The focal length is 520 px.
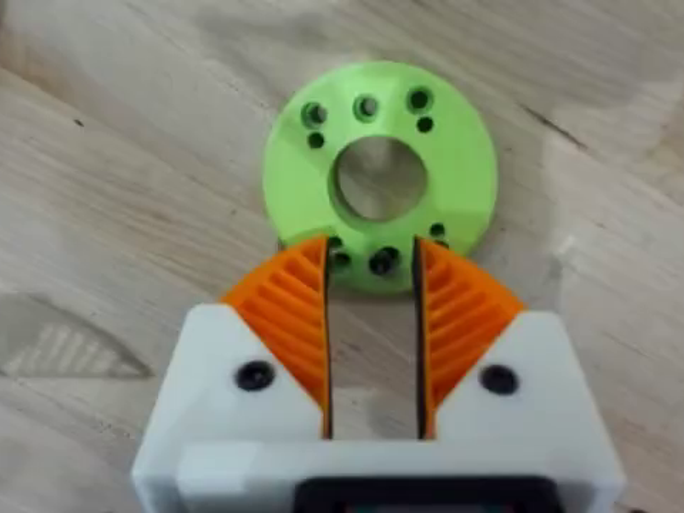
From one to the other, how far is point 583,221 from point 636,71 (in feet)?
0.20

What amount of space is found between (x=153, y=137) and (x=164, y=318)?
0.08 metres

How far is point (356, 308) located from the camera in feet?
0.77

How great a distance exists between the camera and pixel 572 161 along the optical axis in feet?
0.68

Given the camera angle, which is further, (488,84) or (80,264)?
(80,264)

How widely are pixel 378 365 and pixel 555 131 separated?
12.7cm

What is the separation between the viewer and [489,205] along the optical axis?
0.20 metres

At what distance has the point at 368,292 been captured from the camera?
0.23m

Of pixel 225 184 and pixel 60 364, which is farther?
pixel 60 364

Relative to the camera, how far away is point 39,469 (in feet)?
0.91

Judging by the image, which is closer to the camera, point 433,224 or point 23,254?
point 433,224

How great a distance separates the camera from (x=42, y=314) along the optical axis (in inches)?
9.99

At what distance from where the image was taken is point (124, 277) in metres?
0.24

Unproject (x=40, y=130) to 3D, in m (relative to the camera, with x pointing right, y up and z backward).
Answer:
(-0.129, 0.054, -0.231)

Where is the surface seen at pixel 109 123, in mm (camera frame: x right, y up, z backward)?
(-99, 57, -226)

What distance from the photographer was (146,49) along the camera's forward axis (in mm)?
217

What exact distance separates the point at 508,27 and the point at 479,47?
0.042 feet
